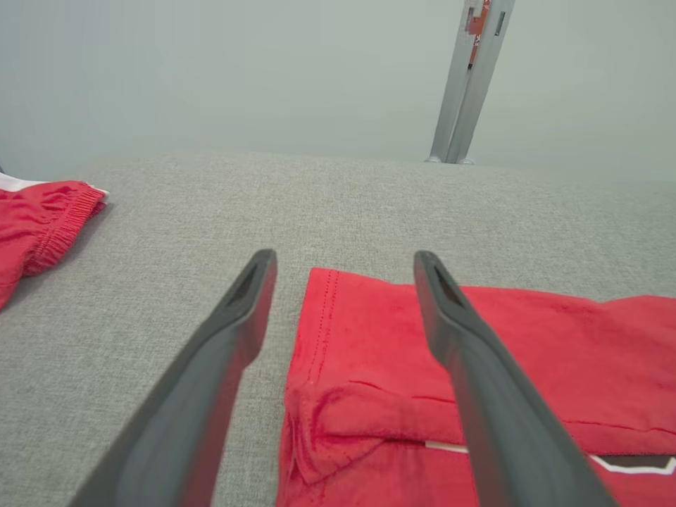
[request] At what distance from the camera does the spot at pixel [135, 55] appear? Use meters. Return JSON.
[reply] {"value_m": 0.581}
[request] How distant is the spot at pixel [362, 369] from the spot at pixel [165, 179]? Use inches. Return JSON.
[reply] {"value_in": 10.9}
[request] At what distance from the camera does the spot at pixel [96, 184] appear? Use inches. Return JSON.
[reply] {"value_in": 12.9}
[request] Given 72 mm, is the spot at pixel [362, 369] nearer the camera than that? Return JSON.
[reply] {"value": false}
